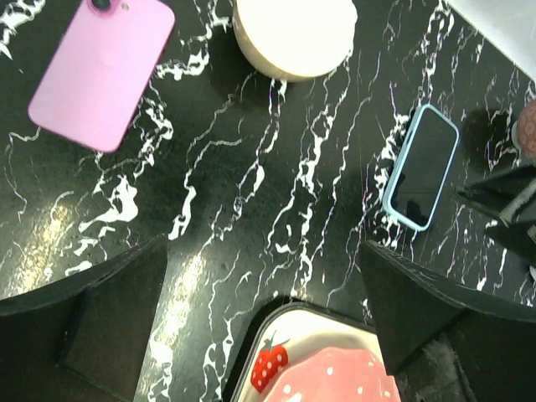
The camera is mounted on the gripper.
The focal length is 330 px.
<question>Sideways adjustment for the phone case at (388, 194), in centimeters?</question>
<answer>For the phone case at (388, 194): 14.2 cm to the right.</answer>
<question>How far does the camera sit from the phone case at (388, 194), in centimeters?</question>
<answer>Its depth is about 38.8 cm.</answer>
